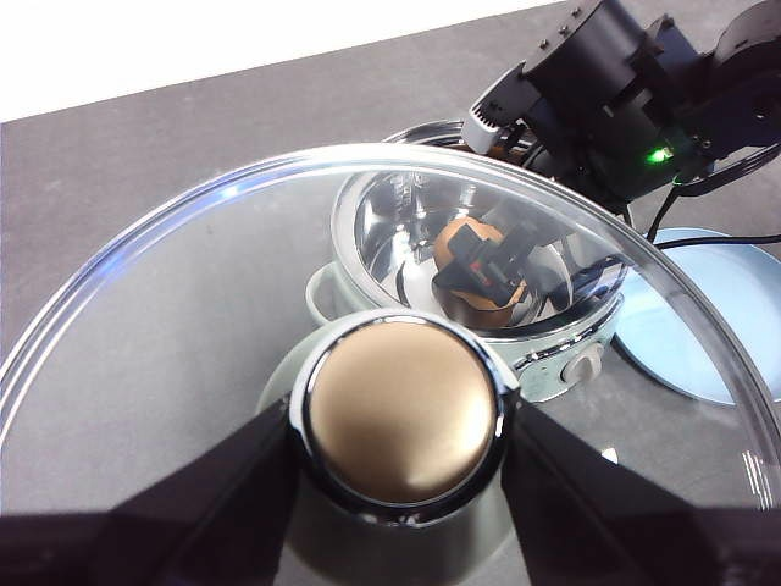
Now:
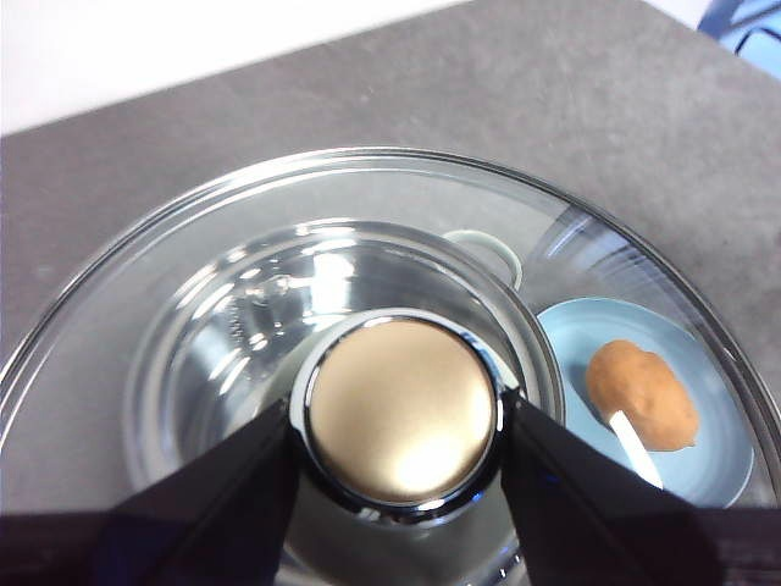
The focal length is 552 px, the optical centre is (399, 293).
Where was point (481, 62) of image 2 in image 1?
hidden
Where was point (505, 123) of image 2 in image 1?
hidden
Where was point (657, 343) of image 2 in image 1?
[755, 274]
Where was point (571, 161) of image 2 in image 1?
hidden
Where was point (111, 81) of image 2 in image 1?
[329, 34]
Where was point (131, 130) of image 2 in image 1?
[338, 72]
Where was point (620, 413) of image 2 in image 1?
hidden
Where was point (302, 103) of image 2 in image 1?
[471, 61]
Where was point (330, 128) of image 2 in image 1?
[491, 81]
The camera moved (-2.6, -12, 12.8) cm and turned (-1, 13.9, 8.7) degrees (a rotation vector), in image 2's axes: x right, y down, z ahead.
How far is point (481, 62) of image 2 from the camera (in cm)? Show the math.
Match in image 1: hidden, so can't triangulate
Depth by eye ≈ 76.8 cm
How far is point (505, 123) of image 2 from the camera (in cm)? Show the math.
Match in image 1: hidden, so can't triangulate
Depth by eye ≈ 69.0 cm
